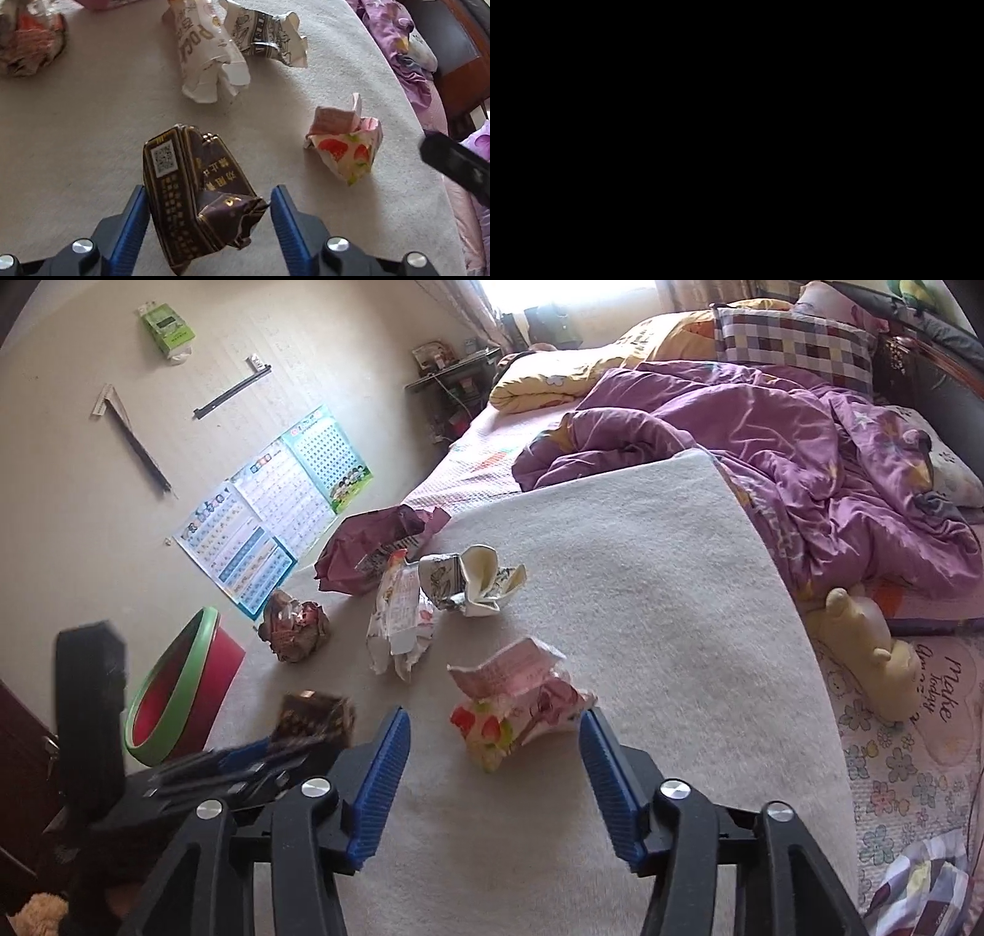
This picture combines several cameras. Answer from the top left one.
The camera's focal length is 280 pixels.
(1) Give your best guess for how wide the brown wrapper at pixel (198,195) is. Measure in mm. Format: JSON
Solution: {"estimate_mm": 44}
